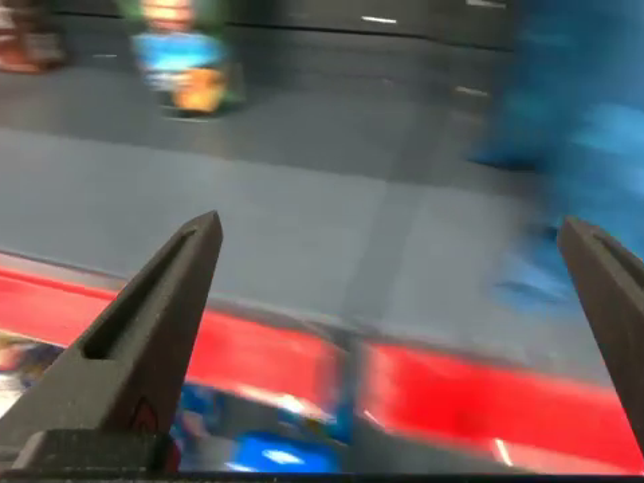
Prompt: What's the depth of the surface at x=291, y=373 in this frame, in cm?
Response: Roughly 21.7 centimetres from the viewpoint.

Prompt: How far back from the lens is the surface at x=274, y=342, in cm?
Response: Around 21.3 centimetres.

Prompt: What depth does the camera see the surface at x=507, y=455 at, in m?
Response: I'd say 0.190 metres.

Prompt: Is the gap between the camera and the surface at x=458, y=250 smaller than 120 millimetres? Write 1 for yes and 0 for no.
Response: 0

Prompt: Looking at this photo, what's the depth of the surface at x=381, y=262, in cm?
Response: Roughly 23.8 centimetres.

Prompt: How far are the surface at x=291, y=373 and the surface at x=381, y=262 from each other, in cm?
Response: It's about 7.4 centimetres.

